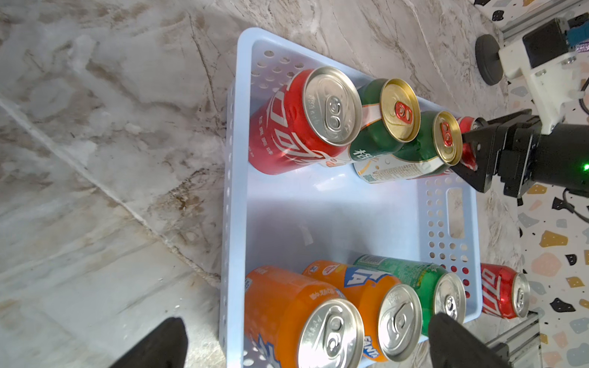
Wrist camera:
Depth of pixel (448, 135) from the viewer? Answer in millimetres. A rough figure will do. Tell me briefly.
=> The depth is 249 millimetres.
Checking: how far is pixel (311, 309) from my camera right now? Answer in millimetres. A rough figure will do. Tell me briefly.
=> Roughly 158 millimetres.
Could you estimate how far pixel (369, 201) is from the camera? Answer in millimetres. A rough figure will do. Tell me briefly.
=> Around 341 millimetres.
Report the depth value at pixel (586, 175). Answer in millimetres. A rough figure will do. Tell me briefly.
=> Its depth is about 201 millimetres.
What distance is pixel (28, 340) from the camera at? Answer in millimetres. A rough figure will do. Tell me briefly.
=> I'd say 176 millimetres.
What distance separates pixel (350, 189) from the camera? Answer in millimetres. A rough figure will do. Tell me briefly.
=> The camera is 326 millimetres from pixel (350, 189).
